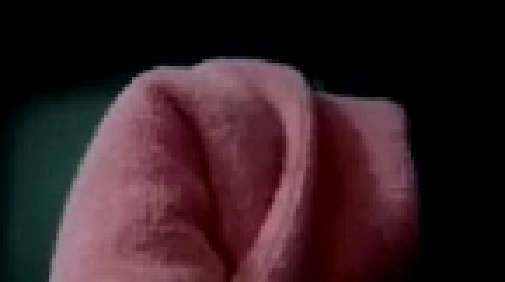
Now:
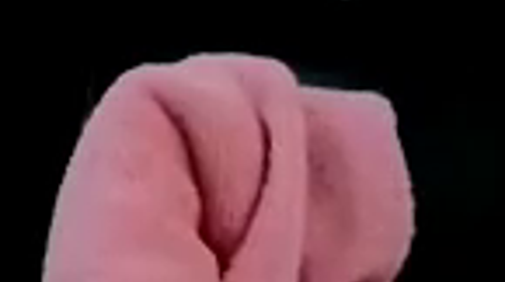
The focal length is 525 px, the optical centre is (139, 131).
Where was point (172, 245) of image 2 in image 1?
moved
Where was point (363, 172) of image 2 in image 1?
moved
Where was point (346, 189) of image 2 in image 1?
moved
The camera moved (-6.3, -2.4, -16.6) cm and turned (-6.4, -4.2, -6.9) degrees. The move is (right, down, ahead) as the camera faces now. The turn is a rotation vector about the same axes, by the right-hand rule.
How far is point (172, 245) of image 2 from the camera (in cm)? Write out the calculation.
Match in image 1: it moved, so can't triangulate
Estimated depth ≈ 8.9 cm
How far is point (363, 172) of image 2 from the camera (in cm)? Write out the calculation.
Match in image 1: it moved, so can't triangulate
Estimated depth ≈ 10.2 cm
